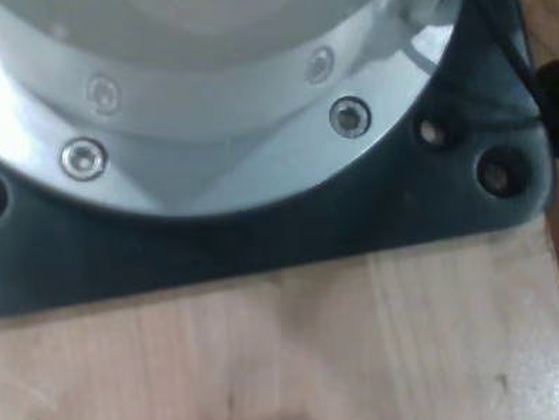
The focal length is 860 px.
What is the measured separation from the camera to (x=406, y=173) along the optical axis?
17.6 centimetres

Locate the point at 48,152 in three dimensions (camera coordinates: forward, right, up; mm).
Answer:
(163, -43, 11)

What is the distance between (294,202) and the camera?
0.557 ft

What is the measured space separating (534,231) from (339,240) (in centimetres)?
5.5

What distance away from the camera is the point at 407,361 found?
19.0 centimetres

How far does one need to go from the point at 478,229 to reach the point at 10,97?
106 millimetres

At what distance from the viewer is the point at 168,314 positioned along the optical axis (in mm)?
185

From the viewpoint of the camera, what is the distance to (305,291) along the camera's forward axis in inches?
7.47

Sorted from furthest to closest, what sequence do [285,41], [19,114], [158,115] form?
[19,114]
[158,115]
[285,41]

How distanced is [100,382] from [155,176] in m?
0.051

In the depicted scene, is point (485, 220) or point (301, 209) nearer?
point (301, 209)

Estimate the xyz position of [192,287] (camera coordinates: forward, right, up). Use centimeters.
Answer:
(18.4, -1.9, -1.7)

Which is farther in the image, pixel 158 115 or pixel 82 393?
pixel 82 393

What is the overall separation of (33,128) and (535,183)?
111 millimetres

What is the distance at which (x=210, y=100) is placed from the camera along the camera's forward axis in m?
0.113

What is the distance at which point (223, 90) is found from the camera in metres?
0.110

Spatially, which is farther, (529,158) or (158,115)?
(529,158)

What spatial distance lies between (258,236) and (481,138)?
6.2 cm

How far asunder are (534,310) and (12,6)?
140mm

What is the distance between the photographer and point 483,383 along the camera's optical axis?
0.192 m

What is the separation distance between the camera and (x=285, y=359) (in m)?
0.187

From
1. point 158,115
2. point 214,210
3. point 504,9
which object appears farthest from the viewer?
point 504,9

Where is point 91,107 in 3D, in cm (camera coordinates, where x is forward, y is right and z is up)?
(12.4, -2.7, 1.5)
